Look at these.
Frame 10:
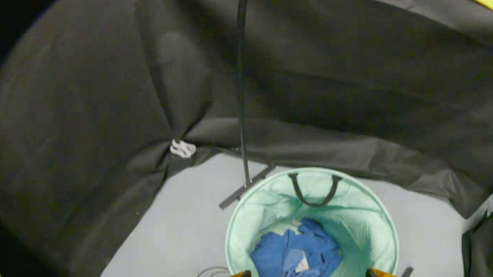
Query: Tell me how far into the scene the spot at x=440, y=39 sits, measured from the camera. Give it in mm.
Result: About 387 mm.
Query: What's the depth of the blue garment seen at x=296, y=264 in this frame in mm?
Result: About 478 mm.
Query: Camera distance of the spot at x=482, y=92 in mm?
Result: About 408 mm.
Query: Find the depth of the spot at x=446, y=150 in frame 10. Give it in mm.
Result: About 616 mm.
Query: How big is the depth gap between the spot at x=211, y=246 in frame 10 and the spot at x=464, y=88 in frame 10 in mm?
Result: About 327 mm.
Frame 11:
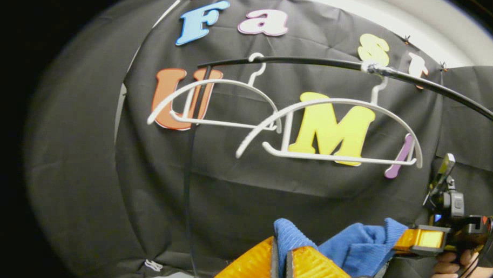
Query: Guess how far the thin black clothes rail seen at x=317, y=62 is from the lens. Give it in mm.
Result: About 254 mm.
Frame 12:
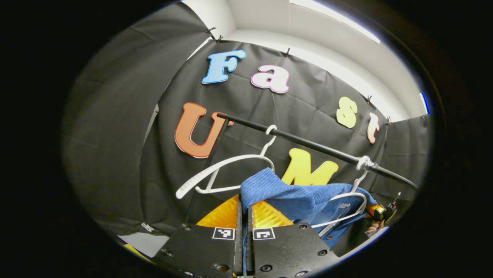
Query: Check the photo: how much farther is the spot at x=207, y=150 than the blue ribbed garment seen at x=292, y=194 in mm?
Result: About 445 mm.
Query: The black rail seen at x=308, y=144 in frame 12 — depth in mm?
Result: About 235 mm.
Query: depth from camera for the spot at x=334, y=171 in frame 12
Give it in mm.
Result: About 524 mm.
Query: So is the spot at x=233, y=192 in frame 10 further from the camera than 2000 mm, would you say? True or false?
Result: False.
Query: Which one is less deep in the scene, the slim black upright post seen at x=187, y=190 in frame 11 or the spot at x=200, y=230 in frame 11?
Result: The slim black upright post seen at x=187, y=190 in frame 11.
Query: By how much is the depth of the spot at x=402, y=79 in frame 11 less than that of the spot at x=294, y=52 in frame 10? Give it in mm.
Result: 449 mm.
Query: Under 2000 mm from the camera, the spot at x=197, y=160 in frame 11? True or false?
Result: True.
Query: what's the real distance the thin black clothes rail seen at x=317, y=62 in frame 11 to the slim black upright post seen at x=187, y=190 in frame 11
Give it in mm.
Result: About 481 mm.
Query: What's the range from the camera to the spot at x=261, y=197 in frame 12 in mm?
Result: About 118 mm.
